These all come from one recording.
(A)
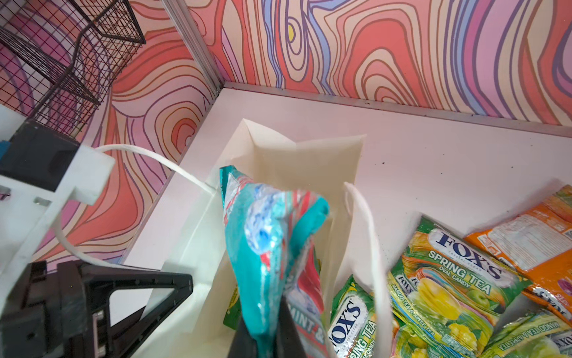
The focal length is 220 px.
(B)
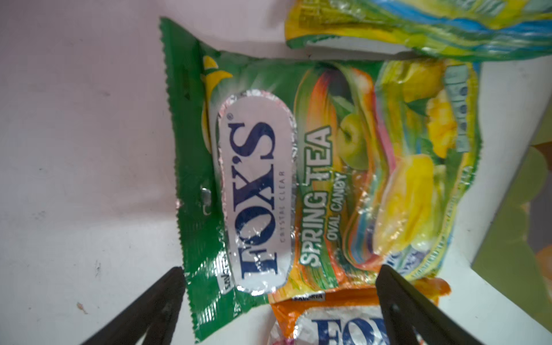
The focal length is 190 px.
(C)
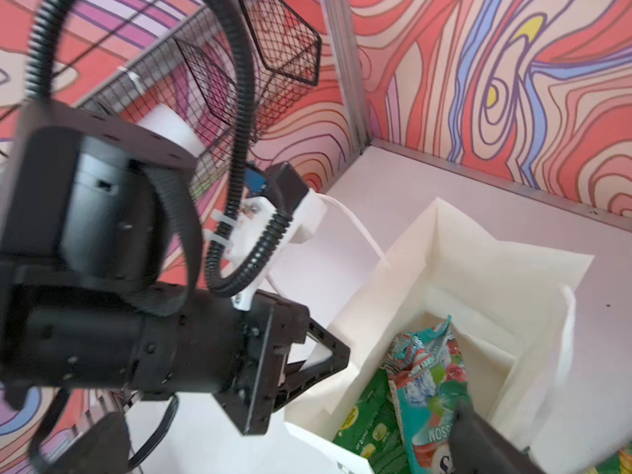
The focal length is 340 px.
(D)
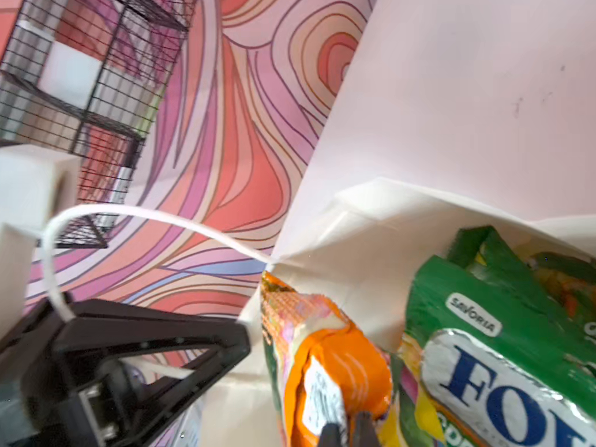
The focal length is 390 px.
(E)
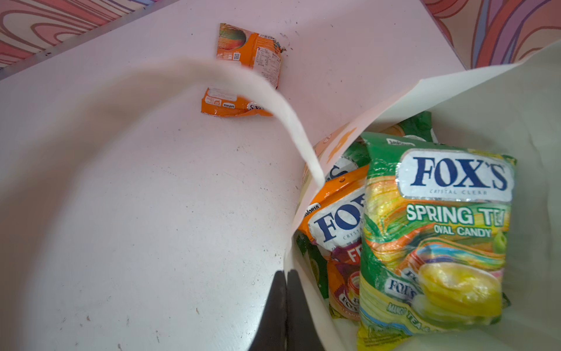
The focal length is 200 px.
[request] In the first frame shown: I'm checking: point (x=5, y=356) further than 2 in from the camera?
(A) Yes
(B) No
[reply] A
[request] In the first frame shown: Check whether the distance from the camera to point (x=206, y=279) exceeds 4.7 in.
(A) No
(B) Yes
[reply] B
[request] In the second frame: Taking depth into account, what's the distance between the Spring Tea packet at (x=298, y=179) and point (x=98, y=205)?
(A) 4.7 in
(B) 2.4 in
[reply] A
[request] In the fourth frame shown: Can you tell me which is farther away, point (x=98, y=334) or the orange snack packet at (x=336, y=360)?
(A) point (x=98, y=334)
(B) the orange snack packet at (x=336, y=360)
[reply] A
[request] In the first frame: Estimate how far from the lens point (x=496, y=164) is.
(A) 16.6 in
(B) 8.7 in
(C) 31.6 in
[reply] A
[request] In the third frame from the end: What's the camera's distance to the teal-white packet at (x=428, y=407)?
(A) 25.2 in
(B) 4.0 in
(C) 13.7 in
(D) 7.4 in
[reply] C
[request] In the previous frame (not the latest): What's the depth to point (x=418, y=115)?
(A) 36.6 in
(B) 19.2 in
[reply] B
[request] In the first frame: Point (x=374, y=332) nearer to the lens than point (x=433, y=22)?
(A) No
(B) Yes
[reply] B
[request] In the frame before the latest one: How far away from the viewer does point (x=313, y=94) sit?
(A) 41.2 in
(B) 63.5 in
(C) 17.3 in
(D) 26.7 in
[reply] D
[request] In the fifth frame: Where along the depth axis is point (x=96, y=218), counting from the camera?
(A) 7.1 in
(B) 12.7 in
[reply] B
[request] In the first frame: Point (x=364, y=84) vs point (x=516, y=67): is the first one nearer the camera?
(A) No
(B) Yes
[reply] A
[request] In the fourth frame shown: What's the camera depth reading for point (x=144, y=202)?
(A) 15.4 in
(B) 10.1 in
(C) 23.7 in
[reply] C
